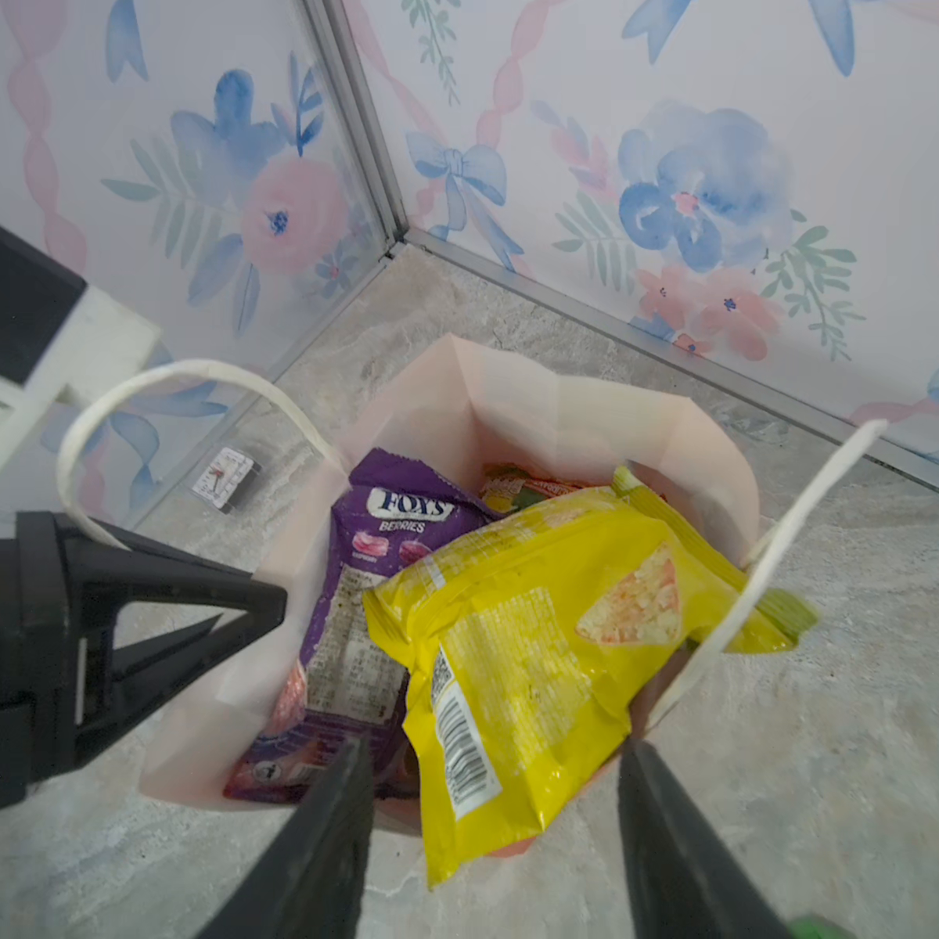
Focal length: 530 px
Q1. Under the convention that brightness falls off with distance from the lens in a depth image, which object shows up more brightly, the yellow packet near (541, 650) or the orange-red packet near (521, 483)?
A1. the yellow packet

Q2. Suppose the orange-red packet near (521, 483) gets towed away from the purple packet near (365, 578). Which side of the orange-red packet near (521, 483) is at the back, left or right?
A2. left

Q3. If the image were flipped only top to bottom, which side of the purple packet near (365, 578) would the yellow packet near (541, 650) be on, left or right?
A3. right

